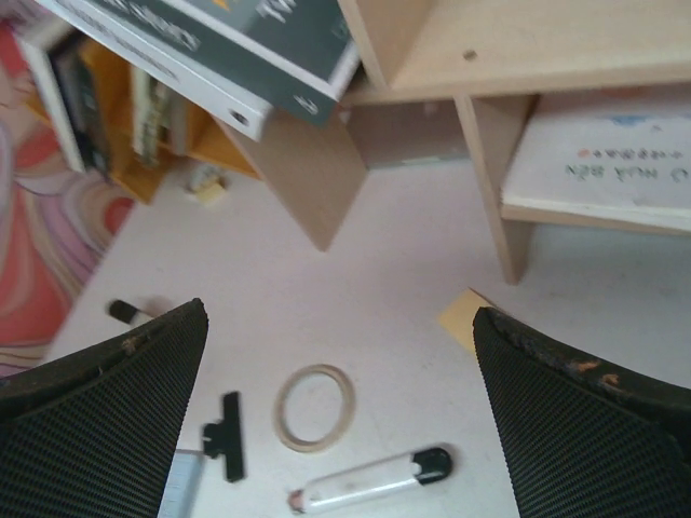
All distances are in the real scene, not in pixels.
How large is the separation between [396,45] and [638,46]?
0.14 m

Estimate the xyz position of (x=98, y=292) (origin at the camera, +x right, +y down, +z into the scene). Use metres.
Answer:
(-0.448, 0.054, 0.774)

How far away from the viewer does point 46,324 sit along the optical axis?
2.609 ft

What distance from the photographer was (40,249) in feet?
2.59

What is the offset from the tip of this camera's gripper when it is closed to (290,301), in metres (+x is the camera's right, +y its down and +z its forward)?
(-0.069, 0.033, 0.413)

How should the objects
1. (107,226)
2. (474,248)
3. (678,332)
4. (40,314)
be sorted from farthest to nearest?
(107,226), (40,314), (474,248), (678,332)

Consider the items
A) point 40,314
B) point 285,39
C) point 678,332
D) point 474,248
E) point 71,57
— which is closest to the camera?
point 285,39

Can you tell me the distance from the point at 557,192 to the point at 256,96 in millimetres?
232

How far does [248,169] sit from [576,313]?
55.0 cm

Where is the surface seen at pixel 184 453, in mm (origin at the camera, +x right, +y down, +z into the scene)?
(-184, 218, 487)

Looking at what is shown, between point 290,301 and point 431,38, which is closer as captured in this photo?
point 431,38

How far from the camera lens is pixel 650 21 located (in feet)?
0.73

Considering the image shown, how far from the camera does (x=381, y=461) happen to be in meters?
0.40

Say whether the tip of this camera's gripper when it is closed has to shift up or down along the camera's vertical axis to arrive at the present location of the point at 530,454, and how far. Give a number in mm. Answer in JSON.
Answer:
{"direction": "down", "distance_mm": 30}

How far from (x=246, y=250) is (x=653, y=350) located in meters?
0.52

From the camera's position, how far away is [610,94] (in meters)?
0.35

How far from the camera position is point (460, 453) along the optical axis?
0.38 m

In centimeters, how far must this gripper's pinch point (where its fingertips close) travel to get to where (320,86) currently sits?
17.2

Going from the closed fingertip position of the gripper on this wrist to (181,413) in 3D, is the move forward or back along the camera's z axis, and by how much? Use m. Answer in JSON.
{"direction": "back", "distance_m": 0.022}

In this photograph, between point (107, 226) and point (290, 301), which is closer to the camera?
point (290, 301)

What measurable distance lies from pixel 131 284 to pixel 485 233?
595 millimetres

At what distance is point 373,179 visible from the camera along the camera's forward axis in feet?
2.06

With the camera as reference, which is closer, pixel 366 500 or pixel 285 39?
pixel 285 39

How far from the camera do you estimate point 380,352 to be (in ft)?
1.53

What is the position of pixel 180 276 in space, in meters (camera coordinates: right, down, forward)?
(-0.266, 0.021, 0.694)

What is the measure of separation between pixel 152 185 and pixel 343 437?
2.279 ft

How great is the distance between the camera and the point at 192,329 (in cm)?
13.6
